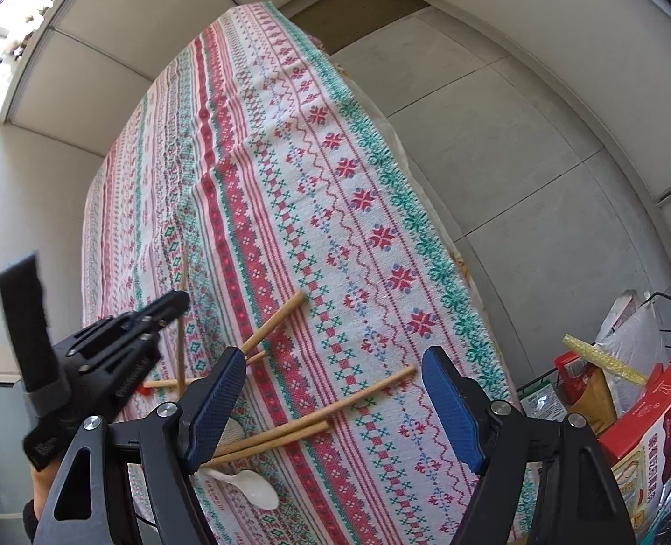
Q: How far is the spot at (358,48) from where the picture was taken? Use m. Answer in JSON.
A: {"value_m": 0.606}
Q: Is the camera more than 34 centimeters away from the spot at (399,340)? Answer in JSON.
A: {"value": false}
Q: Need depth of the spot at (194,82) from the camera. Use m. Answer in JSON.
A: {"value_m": 0.328}
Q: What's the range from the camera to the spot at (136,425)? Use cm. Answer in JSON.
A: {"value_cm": 6.2}
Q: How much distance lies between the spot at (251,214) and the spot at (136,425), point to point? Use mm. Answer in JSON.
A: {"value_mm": 189}
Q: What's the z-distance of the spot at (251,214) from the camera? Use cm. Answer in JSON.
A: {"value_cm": 22.5}
